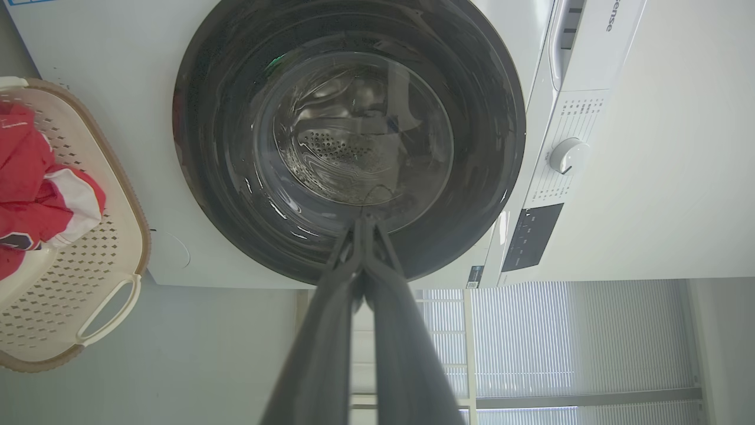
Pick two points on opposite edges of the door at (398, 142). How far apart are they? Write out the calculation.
Real size ≈ 48.9 cm
Edge pixels: (174, 142), (524, 142)
Size in the image = 524 - 174 = 350 px
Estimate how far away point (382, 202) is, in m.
0.52
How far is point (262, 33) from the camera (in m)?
0.34
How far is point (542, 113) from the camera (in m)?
0.41
